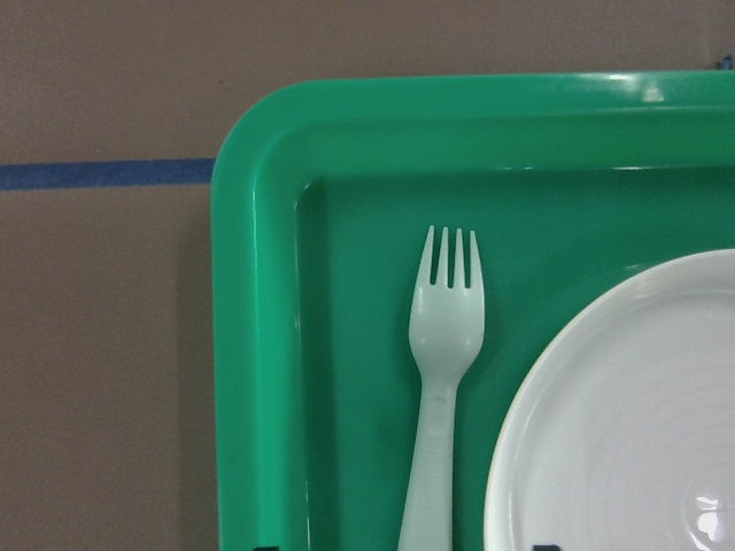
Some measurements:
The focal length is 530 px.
Q: Give the pixel coordinates of a pale mint fork.
A: column 447, row 346
